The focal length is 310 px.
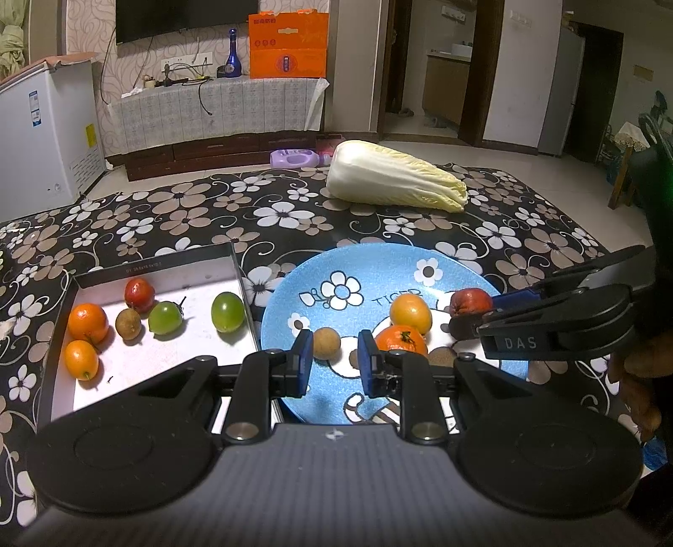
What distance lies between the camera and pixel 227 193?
45.3 centimetres

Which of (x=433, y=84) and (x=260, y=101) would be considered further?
(x=433, y=84)

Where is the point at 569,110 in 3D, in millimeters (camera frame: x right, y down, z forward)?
(2493, -1644, 2352)

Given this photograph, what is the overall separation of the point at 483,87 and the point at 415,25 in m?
1.211

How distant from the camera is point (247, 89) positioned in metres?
1.411

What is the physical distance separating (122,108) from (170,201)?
55.91 inches

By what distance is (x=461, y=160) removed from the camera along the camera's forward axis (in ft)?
6.919

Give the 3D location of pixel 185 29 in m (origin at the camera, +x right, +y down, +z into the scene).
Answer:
(-0.919, -1.436, 1.348)

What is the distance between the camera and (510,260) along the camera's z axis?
358mm

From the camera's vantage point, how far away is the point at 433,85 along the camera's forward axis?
2.913m

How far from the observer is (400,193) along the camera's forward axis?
1.355 feet

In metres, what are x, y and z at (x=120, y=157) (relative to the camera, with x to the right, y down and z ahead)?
(-1.498, -0.748, 1.719)

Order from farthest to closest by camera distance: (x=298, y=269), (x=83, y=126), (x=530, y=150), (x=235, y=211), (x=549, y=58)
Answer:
(x=530, y=150) > (x=549, y=58) > (x=83, y=126) > (x=235, y=211) > (x=298, y=269)

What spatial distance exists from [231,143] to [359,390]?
5.508 ft

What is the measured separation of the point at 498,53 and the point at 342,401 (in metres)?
2.802

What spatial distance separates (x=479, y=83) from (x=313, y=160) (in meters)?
1.750

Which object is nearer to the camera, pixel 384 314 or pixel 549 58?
pixel 384 314

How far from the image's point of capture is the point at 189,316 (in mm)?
257

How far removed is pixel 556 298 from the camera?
12.9cm

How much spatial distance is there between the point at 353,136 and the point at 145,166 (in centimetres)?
141.1

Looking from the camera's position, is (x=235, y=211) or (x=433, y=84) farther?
(x=433, y=84)

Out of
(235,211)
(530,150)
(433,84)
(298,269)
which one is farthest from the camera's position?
(433,84)

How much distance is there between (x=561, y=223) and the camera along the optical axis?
0.456 meters
